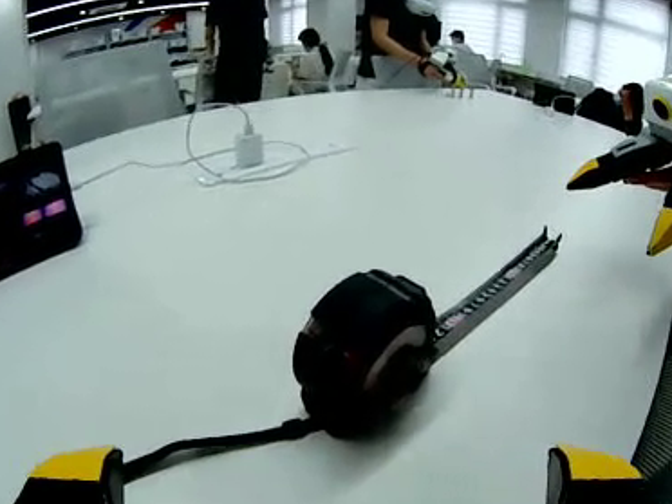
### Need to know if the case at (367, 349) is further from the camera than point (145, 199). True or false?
False.

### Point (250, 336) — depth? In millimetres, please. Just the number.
280

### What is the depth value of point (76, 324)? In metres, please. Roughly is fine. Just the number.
0.28

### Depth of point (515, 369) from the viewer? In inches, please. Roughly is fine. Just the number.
10

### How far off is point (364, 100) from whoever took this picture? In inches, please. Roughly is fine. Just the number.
47

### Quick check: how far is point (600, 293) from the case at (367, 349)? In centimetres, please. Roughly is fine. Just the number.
30

